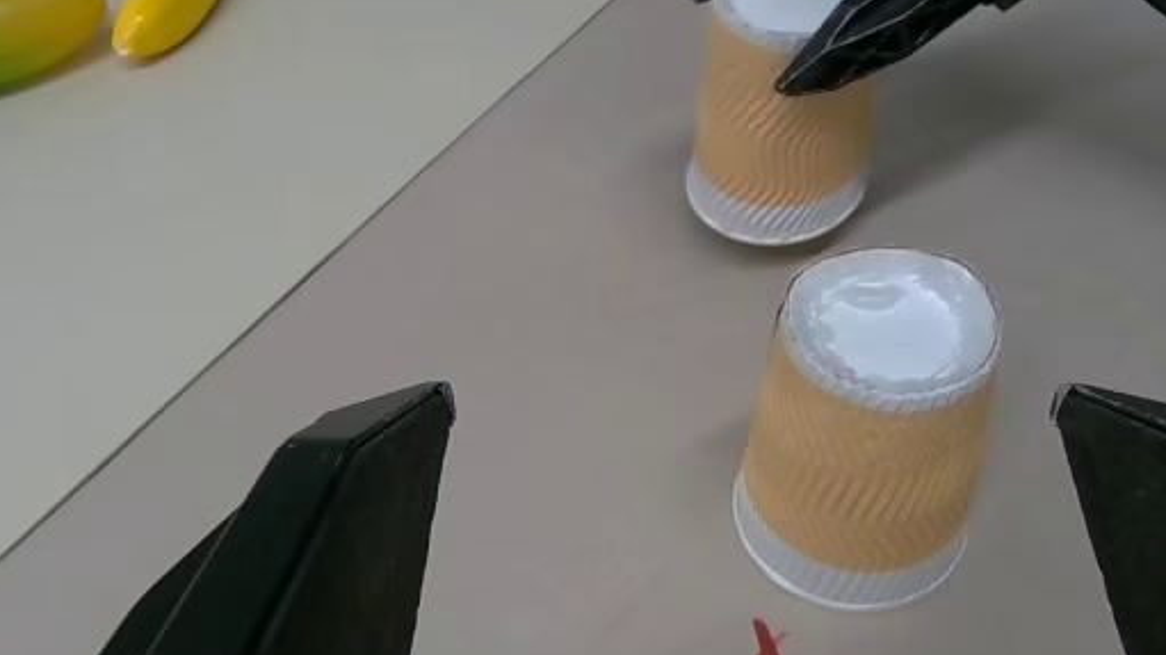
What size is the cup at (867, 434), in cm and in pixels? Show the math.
Physical size ≈ 9.9 cm
Opposite edges: (830, 606), (908, 249)
Apparent size = √((908 - 830)² + (606 - 249)²) = 365 px
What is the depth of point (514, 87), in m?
0.44
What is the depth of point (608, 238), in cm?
35.5
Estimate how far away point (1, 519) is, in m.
0.28
